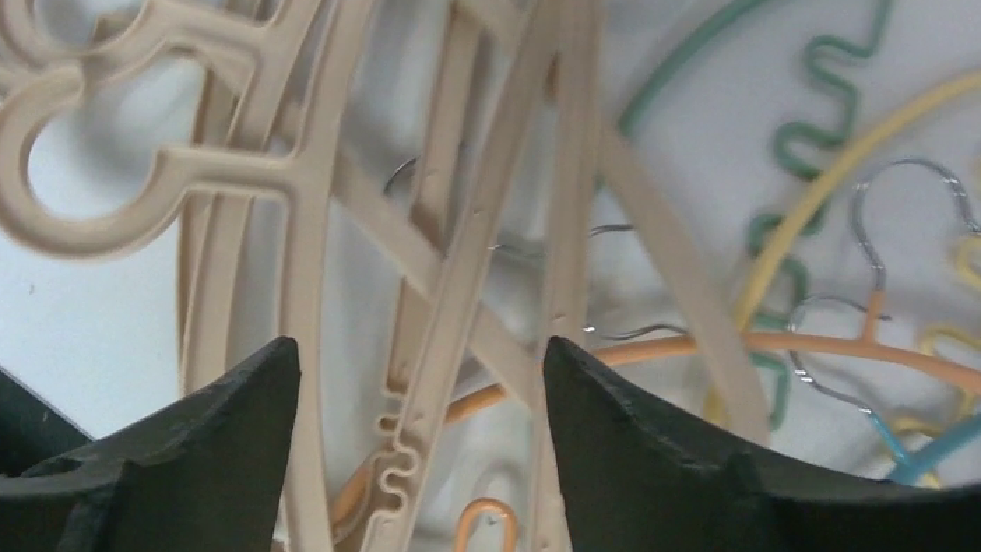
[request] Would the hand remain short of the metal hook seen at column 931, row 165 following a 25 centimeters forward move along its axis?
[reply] No.
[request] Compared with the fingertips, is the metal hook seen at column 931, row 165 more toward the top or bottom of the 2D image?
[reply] Top.
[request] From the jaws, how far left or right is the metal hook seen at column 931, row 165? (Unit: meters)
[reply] Right by 0.248 meters.
